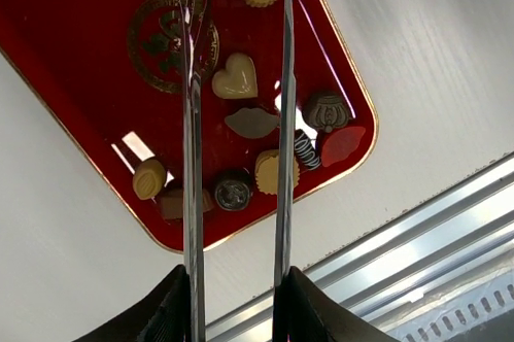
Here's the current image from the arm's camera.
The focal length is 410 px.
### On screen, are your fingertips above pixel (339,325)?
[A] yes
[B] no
[A]

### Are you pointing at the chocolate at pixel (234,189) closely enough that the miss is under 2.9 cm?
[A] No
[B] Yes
[A]

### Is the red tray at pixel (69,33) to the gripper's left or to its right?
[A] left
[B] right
[A]

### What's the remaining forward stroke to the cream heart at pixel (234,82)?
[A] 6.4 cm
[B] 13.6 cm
[B]

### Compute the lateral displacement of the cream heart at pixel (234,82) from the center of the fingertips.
0.2 cm to the left

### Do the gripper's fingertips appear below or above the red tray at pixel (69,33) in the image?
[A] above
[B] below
[B]

